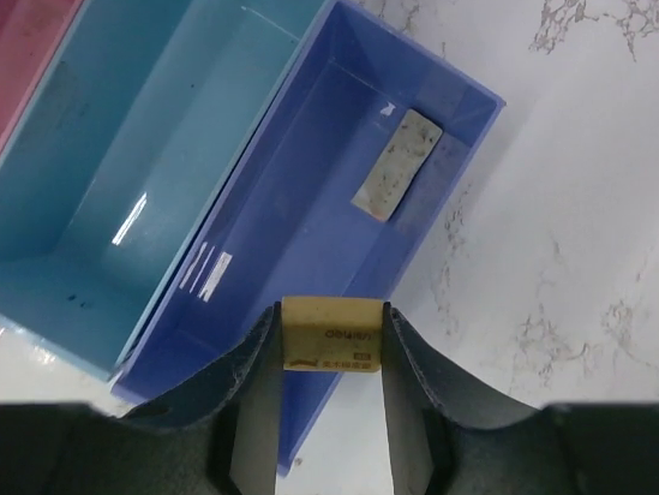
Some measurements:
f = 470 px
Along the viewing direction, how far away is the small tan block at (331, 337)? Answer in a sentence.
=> Relative to the camera, the small tan block at (331, 337) sits at a depth of 139 mm.
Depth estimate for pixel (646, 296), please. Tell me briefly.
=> Pixel (646, 296) lies at roughly 252 mm from the camera.
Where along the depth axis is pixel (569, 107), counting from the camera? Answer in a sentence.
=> Seen from the camera, pixel (569, 107) lies at a depth of 244 mm.
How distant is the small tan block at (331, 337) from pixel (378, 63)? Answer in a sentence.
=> distance from pixel (378, 63) to the small tan block at (331, 337) is roughly 127 mm
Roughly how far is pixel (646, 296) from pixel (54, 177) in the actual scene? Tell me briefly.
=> Pixel (646, 296) and pixel (54, 177) are 305 mm apart.
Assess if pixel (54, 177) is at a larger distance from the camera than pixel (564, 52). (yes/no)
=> no
